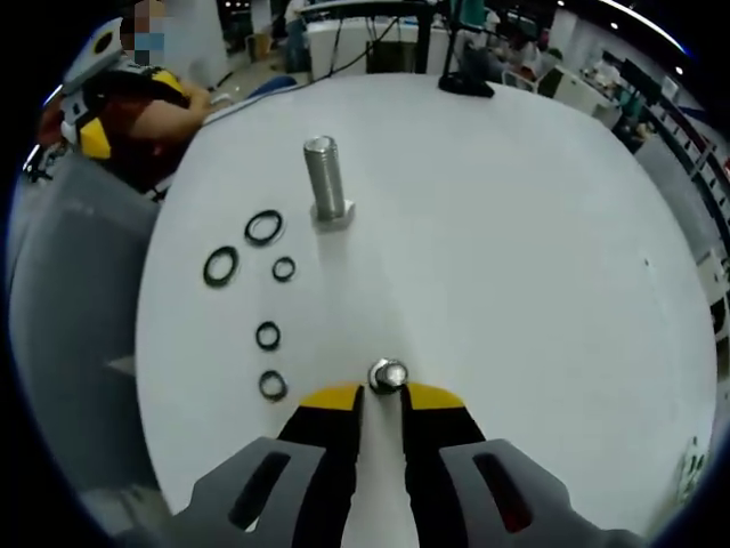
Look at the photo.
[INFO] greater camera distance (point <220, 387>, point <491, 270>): point <491, 270>
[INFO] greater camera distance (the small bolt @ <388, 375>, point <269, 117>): point <269, 117>
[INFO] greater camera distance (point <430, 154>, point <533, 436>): point <430, 154>
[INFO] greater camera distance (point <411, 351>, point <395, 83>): point <395, 83>
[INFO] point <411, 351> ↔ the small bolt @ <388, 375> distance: 2.0 centimetres
